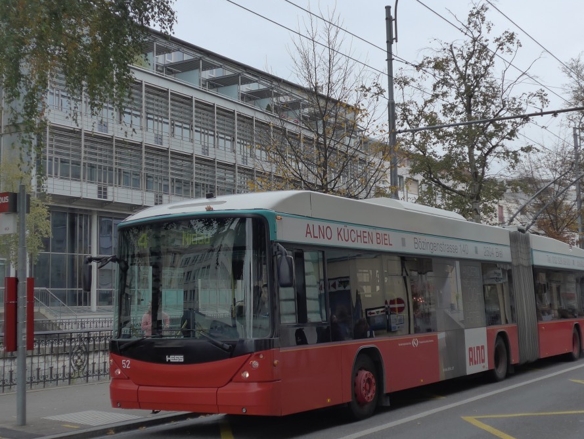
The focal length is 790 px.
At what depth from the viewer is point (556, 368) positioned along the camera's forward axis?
60.7 feet

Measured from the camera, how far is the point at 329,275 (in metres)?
10.6

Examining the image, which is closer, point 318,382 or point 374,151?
point 318,382

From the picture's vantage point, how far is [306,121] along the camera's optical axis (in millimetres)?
19750

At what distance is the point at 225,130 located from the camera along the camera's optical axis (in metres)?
51.0

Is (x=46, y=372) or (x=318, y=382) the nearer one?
(x=318, y=382)

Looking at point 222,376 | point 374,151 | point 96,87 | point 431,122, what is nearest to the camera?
point 222,376

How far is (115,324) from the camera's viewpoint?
10.3 m

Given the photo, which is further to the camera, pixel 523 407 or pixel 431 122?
pixel 431 122

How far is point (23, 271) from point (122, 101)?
183 inches

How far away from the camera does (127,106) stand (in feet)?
49.9

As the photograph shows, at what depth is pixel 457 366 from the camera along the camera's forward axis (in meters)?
13.9

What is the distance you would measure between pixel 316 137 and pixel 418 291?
282 inches

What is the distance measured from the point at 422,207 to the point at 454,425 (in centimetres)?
498

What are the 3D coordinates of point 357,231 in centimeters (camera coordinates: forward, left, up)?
(1140, -94, -17)

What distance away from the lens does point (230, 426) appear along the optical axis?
11.0 m

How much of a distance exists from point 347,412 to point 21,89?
7599 mm

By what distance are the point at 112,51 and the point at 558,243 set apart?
1258 centimetres

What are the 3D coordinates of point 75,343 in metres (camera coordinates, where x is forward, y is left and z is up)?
(16.68, 4.54, -2.59)

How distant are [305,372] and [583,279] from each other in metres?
14.1

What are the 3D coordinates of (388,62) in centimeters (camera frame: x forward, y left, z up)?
(1912, -234, 379)

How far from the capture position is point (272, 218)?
31.6 ft

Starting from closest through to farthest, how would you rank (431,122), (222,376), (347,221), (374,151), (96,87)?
1. (222,376)
2. (347,221)
3. (96,87)
4. (374,151)
5. (431,122)
